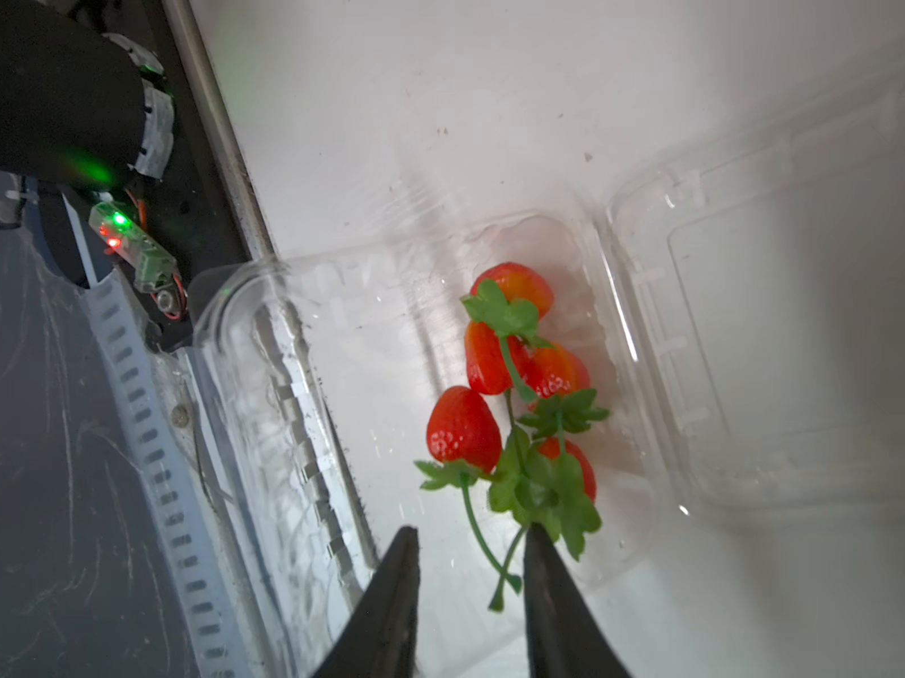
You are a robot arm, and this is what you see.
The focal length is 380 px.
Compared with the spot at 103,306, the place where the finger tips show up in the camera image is lower.
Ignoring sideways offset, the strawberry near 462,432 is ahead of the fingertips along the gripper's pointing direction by 1 inch.
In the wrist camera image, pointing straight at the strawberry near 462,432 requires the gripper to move up.
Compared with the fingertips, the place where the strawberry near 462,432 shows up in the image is higher.
